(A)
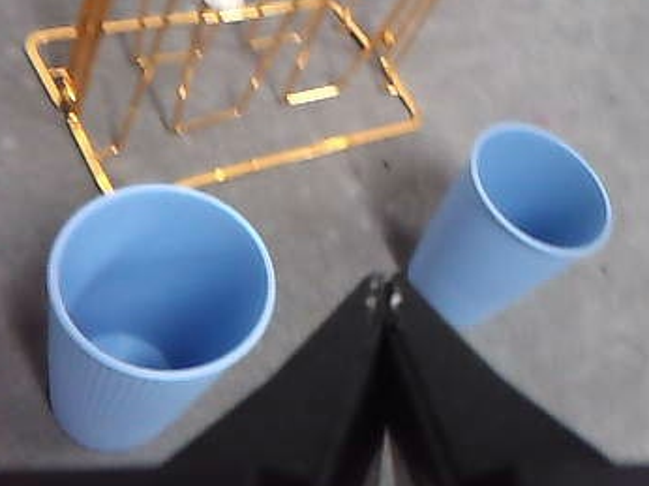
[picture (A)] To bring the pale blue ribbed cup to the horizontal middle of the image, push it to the right.
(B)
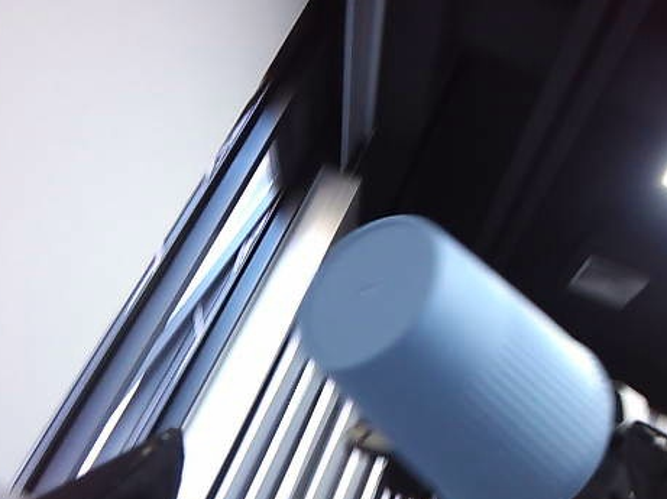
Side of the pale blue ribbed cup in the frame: right.
